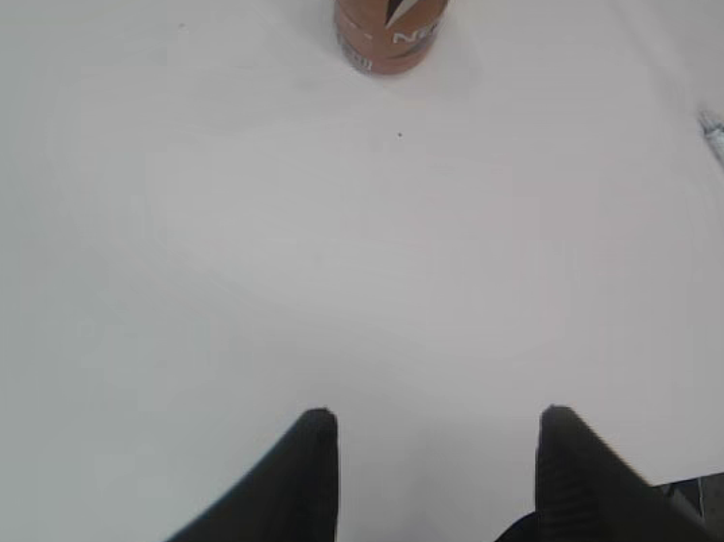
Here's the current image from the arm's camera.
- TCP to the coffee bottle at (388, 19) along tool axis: 22.6 centimeters
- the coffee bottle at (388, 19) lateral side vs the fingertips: left
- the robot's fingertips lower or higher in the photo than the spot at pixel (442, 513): higher
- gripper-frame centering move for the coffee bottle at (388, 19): left 2.1 centimeters and up 7.5 centimeters
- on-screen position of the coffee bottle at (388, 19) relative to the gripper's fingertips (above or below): above
